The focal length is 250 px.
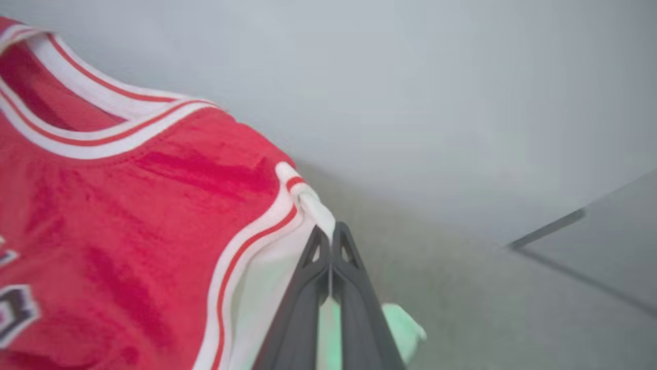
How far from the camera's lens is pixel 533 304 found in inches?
6.91

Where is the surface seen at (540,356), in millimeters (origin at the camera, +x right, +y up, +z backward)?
(136, -97, -156)

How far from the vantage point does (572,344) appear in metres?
0.160

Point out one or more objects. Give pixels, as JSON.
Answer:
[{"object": "darker grey panel", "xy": [605, 246]}]

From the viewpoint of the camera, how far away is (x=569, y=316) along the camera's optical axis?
0.170 metres

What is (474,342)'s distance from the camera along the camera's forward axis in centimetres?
16.1

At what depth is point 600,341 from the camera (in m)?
0.160

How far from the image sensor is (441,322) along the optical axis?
0.168 metres

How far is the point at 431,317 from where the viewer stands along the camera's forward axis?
0.170m

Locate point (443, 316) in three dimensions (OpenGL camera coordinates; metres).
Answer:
(0.078, -0.076, -0.171)

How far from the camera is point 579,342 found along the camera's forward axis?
0.526 feet
